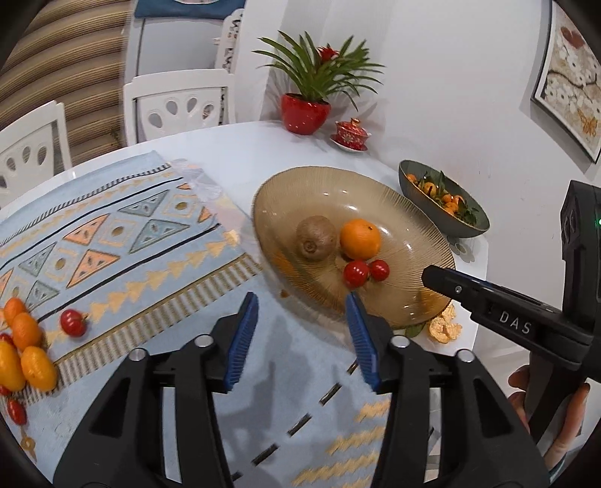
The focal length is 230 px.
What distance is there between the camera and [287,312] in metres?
0.224

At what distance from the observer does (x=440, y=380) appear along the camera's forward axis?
59mm

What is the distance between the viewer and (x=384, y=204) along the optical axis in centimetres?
36.2

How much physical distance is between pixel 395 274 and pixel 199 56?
119.6cm

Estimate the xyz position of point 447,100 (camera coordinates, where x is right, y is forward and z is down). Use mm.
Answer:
(395, 446, -379)

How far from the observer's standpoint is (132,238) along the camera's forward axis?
233mm

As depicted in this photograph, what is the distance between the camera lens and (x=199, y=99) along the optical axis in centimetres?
56.8

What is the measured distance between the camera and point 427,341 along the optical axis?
24.6 cm

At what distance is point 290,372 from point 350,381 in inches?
2.25

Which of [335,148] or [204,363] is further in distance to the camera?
[335,148]

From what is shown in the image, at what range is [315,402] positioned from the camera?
164mm

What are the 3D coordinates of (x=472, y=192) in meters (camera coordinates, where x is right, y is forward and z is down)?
(0.481, 0.510, -0.134)

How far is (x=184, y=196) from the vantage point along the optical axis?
30.7 centimetres

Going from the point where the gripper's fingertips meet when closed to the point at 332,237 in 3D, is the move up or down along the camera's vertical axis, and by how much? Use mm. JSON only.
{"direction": "up", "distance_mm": 39}

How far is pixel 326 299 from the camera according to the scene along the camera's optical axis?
0.834ft

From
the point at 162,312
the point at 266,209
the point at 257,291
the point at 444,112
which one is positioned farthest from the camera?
the point at 444,112

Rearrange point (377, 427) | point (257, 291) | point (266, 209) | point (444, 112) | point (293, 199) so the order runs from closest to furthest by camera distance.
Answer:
1. point (377, 427)
2. point (257, 291)
3. point (266, 209)
4. point (293, 199)
5. point (444, 112)

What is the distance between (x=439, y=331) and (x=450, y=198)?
403 millimetres

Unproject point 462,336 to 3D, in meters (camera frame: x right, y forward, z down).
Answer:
(0.240, 0.259, 0.142)

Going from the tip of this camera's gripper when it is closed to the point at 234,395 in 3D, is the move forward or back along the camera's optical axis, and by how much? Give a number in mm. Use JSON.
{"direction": "forward", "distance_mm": 24}

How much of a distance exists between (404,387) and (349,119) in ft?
2.547

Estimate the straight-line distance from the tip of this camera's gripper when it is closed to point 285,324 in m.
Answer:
0.097

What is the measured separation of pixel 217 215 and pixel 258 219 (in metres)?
0.084

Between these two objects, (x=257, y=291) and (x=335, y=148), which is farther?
(x=335, y=148)

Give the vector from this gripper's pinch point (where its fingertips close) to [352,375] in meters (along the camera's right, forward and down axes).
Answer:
(0.049, 0.057, 0.092)

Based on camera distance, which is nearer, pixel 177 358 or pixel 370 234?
pixel 177 358

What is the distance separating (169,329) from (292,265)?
16.1cm
